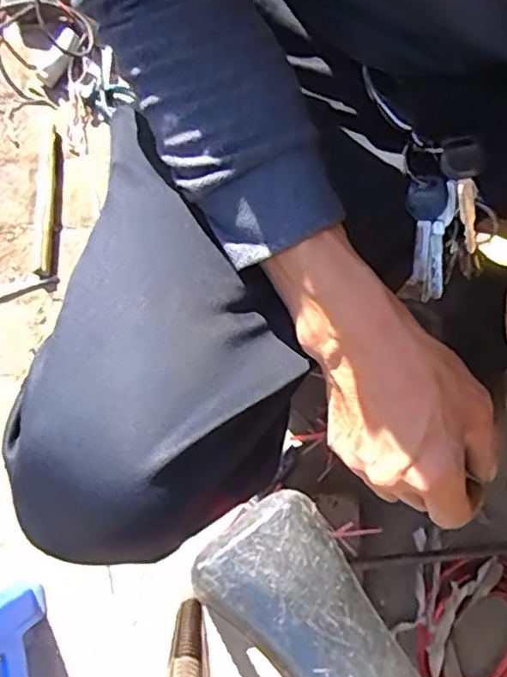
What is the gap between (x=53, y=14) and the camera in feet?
3.593

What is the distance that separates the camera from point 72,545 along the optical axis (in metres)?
0.320

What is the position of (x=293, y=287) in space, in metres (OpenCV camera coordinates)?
(0.022, -0.028, 0.353)

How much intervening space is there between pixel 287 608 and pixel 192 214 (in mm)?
271

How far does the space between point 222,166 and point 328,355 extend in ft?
0.388

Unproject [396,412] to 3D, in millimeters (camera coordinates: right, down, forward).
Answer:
(76, 40, 342)

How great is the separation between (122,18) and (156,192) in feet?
0.312

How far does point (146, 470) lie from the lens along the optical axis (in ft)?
1.023

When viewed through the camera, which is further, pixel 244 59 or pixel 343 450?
pixel 343 450

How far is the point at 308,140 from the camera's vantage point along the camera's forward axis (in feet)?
1.152

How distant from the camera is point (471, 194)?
412 millimetres

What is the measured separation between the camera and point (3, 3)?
1111 mm

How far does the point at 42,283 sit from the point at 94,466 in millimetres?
786

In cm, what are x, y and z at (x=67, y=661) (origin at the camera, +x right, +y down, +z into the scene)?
(-27.1, 46.8, 90.5)

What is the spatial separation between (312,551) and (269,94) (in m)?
0.267

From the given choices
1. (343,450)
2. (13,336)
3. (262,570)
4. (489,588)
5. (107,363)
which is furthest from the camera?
(13,336)

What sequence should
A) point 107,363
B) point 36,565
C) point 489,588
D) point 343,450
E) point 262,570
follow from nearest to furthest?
point 262,570
point 107,363
point 343,450
point 489,588
point 36,565

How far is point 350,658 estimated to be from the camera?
14.3 centimetres

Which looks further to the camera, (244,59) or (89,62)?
(89,62)

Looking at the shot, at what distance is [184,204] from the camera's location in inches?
14.76

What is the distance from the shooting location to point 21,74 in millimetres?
1105

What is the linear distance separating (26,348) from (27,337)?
22 millimetres
